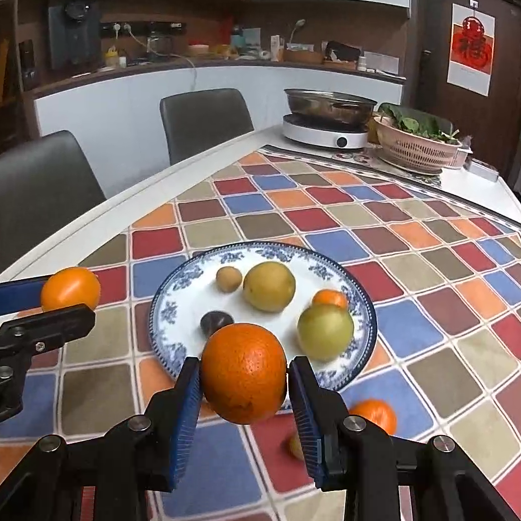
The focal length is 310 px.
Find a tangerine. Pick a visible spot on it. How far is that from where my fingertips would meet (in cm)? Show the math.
Where the fingertips would meet: pixel (248, 368), depth ~ 12.9 cm
Tangerine: pixel (242, 368), depth ~ 10.5 cm
Forward = object depth - fingertip depth = 10.5 - 12.9 = -2.4 cm
Right of the fingertips ~ -0.2 cm
Down from the fingertips ~ -0.7 cm
Distance = sqrt(forward**2 + right**2 + down**2) = sqrt((-2.4)**2 + (-0.2)**2 + (-0.7)**2) = 2.5 cm
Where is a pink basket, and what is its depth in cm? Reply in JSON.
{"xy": [411, 152], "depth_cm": 61.4}
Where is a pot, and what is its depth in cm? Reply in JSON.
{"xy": [314, 104], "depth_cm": 69.7}
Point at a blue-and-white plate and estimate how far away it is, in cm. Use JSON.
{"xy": [187, 293], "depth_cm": 31.7}
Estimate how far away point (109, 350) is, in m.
0.270
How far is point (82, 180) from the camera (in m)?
0.769
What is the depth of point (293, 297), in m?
0.318
